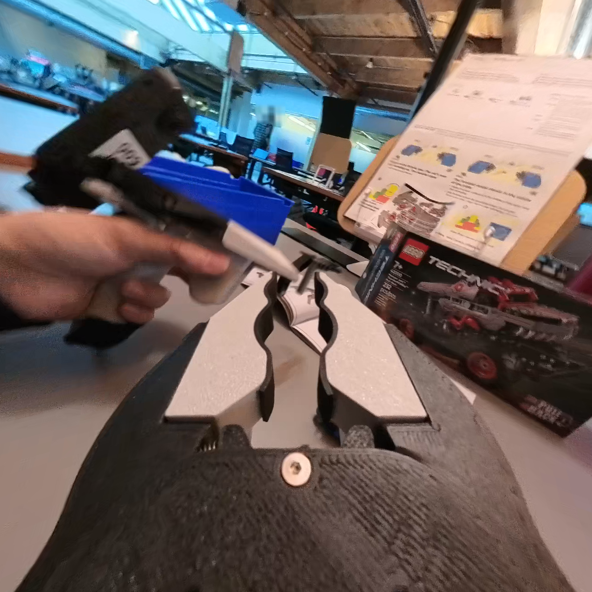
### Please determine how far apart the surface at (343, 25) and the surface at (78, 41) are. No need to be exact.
486cm

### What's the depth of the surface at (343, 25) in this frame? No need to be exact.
482cm

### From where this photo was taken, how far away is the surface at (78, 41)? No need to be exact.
445cm

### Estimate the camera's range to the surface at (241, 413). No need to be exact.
7cm

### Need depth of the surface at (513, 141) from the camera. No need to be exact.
42cm

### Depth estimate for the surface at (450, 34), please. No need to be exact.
69cm

